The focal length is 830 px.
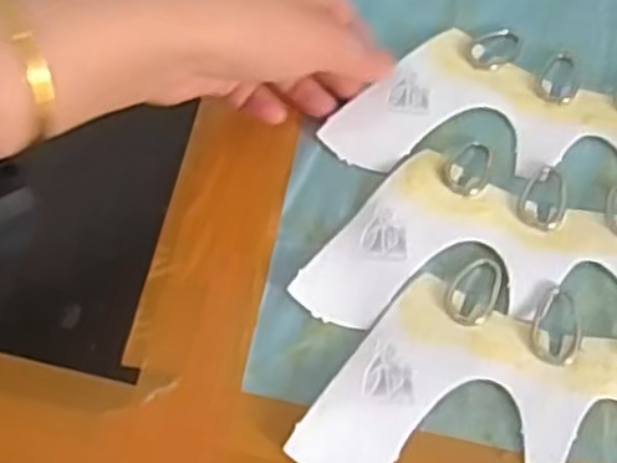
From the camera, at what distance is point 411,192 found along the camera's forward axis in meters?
0.375

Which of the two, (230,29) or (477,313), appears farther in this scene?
(477,313)

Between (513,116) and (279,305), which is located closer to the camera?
(279,305)

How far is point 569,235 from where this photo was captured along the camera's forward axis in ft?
1.217

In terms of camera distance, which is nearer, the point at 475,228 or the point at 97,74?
the point at 97,74

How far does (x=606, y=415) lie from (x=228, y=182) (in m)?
0.186

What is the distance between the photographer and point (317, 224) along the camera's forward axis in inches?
14.73

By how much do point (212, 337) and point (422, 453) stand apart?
0.096 meters

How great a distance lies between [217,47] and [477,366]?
0.165 m

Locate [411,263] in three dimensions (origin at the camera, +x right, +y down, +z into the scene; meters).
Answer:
(0.044, 0.013, 0.365)

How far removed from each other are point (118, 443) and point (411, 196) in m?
0.162

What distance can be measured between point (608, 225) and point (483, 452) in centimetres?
11.6

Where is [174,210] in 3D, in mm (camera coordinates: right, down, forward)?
(-61, -10, 376)

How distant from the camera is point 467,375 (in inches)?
13.54

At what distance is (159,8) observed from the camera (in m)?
0.279

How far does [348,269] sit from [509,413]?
0.285 ft

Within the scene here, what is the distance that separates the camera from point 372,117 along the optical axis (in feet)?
1.289

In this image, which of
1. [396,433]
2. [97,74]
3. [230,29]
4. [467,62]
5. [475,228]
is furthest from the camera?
[467,62]

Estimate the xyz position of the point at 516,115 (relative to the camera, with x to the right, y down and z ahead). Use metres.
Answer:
(0.099, -0.056, 0.399)

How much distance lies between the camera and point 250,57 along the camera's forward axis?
0.300 m

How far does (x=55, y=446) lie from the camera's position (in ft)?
1.076

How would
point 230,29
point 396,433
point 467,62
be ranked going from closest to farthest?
point 230,29
point 396,433
point 467,62

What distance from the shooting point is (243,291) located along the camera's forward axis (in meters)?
0.359
